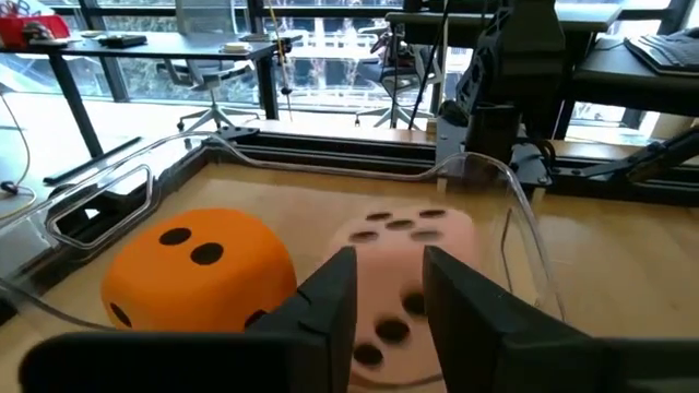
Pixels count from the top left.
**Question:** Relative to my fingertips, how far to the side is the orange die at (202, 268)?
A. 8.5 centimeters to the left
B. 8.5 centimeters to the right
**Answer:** A.

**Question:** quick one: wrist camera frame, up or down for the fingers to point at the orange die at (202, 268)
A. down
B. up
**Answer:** A.

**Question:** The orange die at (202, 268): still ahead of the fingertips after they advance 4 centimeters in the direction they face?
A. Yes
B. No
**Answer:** A.

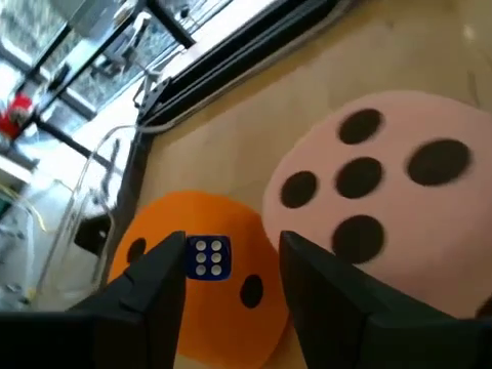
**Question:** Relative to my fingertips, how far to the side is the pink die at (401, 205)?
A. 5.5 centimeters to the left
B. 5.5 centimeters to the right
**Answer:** B.

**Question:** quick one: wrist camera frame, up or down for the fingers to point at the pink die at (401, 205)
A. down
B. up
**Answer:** B.

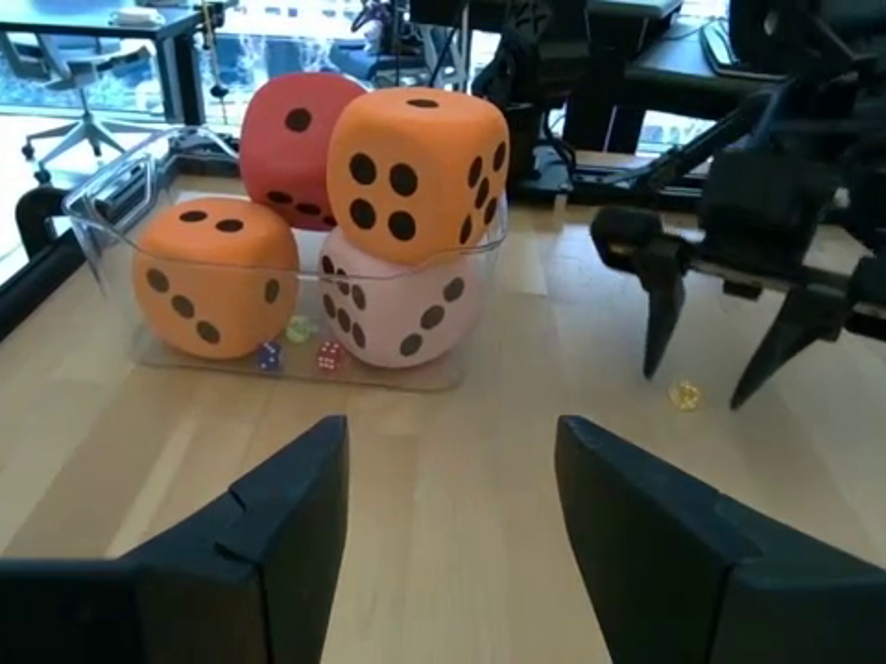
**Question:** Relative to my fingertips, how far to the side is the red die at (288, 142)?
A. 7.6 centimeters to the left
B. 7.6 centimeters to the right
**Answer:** A.

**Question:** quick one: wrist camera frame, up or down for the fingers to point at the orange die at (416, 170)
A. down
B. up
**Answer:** B.

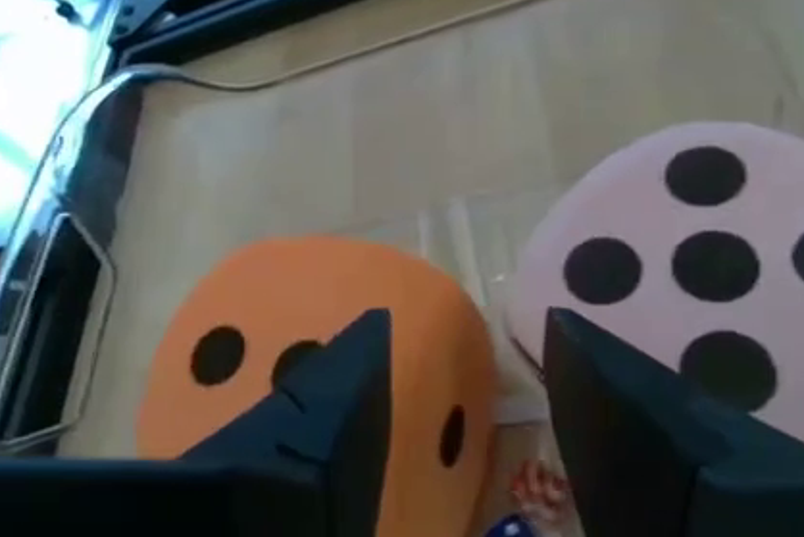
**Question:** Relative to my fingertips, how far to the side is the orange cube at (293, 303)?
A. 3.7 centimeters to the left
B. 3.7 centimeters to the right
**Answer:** A.

